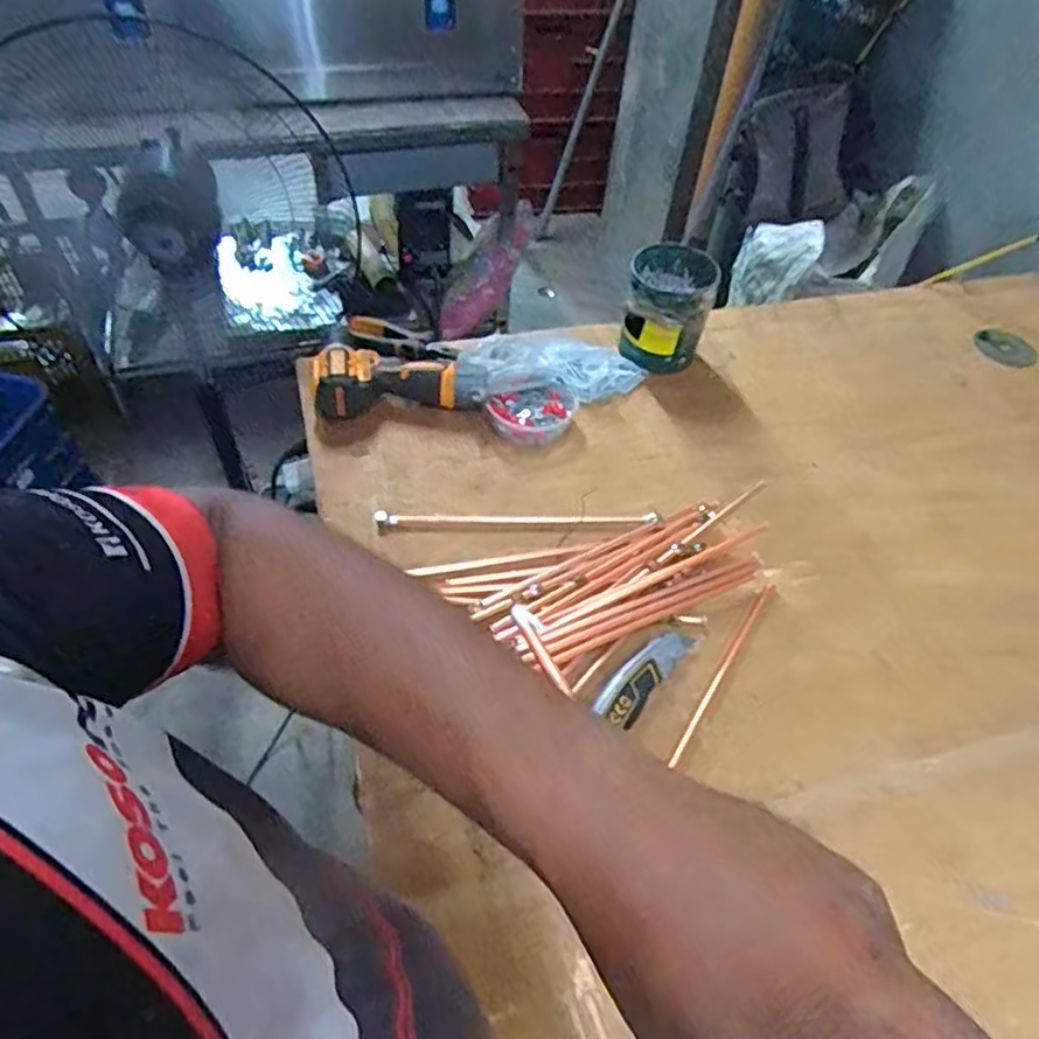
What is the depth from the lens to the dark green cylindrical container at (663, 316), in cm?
96.1
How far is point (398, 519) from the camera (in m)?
0.78
